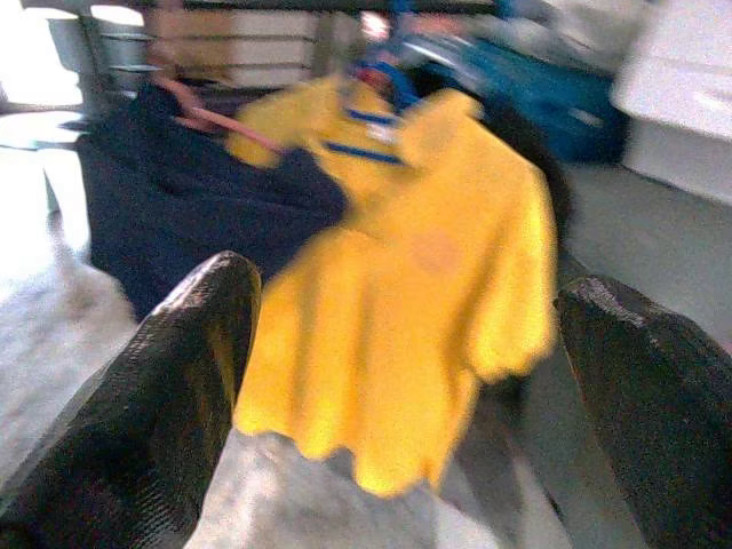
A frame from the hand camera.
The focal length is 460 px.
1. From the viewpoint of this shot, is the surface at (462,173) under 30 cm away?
No
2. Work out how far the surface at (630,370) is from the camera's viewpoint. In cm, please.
7.7 cm
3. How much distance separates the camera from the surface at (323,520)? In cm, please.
83.4 cm
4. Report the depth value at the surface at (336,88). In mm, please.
507 mm
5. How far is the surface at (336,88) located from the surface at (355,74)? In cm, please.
2.5 cm
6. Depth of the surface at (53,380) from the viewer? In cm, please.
104.8 cm
